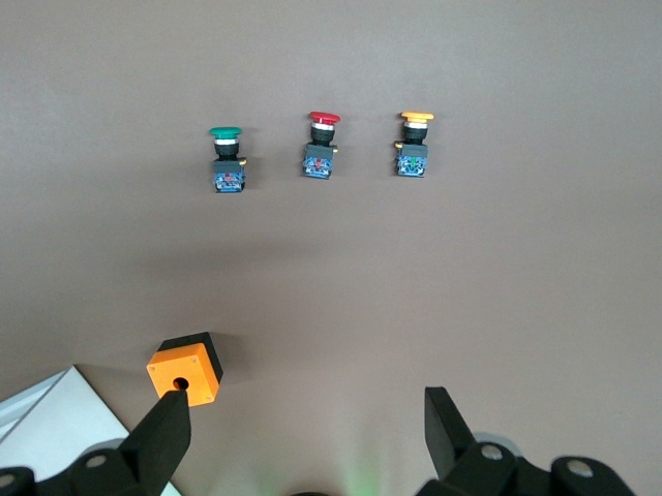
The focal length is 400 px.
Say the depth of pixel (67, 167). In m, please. 0.500 metres
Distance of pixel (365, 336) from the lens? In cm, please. 59.7 centimetres
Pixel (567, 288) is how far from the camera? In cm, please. 58.5 centimetres
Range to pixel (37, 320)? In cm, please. 56.4 centimetres
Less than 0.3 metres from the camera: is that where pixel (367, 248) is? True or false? false
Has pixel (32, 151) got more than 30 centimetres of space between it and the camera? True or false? true
